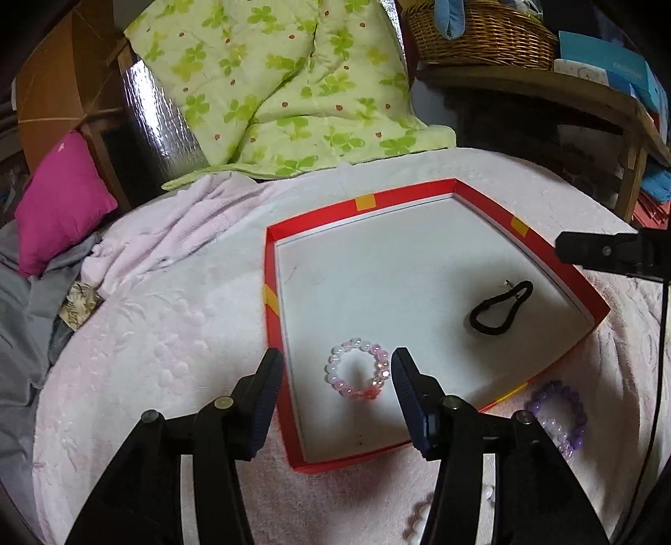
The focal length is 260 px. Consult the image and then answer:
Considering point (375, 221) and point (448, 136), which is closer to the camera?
point (375, 221)

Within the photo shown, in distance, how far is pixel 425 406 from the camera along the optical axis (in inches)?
2.99

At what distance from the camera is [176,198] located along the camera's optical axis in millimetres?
432

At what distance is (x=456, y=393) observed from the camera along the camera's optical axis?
144 millimetres

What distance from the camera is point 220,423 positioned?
0.216 feet

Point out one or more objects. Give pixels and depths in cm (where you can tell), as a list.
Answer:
- wicker basket [482, 33]
- green clover quilt [285, 84]: 61.1 cm
- purple bead bracelet [560, 419]
- magenta pillow [58, 201]
- black hair tie [501, 308]
- pink-and-white bead bracelet [357, 370]

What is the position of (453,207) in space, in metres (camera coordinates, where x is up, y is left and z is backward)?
(0.105, -0.155, -0.300)

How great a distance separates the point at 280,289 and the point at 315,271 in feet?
0.128

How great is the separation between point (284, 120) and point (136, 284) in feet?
1.962

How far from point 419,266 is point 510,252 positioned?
0.352 ft

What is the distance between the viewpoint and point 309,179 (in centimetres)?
50.8

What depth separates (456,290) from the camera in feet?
0.666

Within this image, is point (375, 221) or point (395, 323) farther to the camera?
point (375, 221)

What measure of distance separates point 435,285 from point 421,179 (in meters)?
0.279

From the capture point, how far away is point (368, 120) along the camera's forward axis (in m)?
0.636

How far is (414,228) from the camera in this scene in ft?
0.916

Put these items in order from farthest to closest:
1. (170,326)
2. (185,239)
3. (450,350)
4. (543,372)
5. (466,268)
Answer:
1. (185,239)
2. (170,326)
3. (466,268)
4. (450,350)
5. (543,372)

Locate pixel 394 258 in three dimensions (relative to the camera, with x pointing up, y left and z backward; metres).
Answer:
(0.029, -0.059, -0.248)
